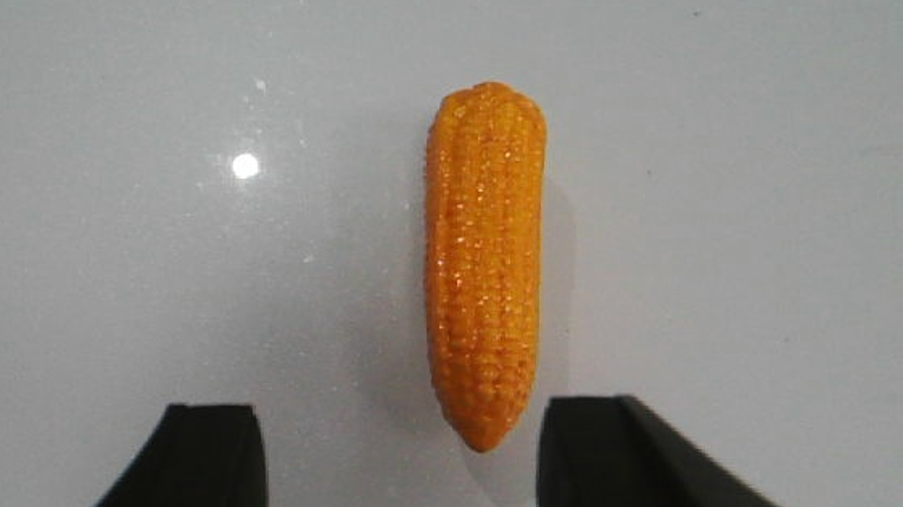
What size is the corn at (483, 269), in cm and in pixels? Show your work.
Physical size ≈ 13.3 cm
Opposite edges: (481, 451), (487, 82)
Size in the image = √((487 − 481)² + (451 − 82)²) = 369 px
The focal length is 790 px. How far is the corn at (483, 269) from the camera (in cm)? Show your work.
Depth = focal length × physical size ÷ size in the image = 790 × 13.3 ÷ 369 = 28.5 cm
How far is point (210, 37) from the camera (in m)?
0.369
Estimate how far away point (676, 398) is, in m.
0.287
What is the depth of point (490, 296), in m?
0.263
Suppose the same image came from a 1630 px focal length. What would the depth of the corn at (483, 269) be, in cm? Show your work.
Depth = focal length × physical size ÷ size in the image = 1630 × 13.3 ÷ 369 = 58.8 cm
